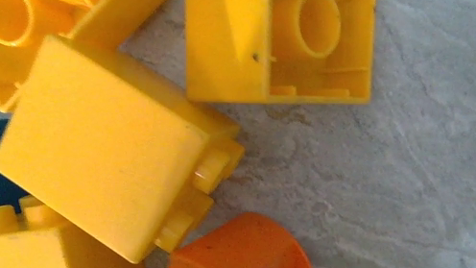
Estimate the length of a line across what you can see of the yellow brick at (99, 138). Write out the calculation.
True span ~ 4.6 cm
Edges: (22, 90), (208, 208)
Span in pixels = sqrt((208 - 22)**2 + (208 - 90)**2) = 220 px
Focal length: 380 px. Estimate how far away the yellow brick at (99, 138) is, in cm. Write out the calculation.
Depth = focal length * true span / span in pixels = 380 * 4.6 / 220 = 7.9 cm
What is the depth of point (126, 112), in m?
0.072
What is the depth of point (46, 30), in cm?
8.7
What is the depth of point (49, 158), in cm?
7.6
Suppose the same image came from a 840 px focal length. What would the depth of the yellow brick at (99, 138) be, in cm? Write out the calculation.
Depth = focal length * true span / span in pixels = 840 * 4.6 / 220 = 17.6 cm
